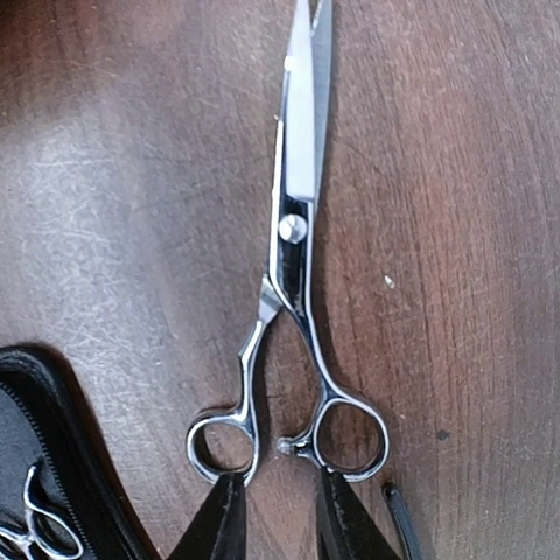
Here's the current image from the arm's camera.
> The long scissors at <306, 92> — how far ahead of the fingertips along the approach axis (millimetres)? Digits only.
52
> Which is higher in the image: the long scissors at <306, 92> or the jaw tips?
the long scissors at <306, 92>
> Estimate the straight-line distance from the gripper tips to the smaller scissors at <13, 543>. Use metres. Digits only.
0.127
